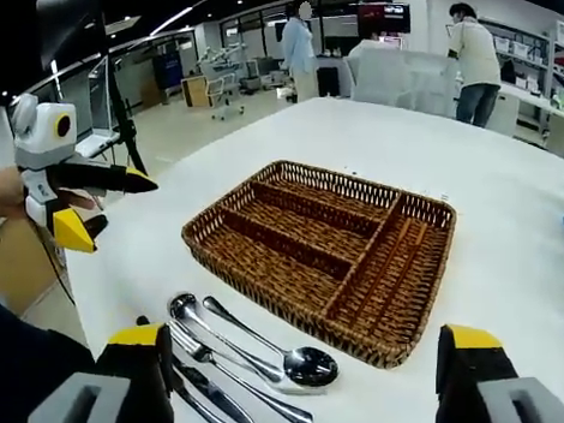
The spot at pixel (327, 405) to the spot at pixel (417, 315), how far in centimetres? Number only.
14.6

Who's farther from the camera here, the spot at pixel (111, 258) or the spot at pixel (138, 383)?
spot at pixel (111, 258)

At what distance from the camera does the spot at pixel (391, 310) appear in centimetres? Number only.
26.2

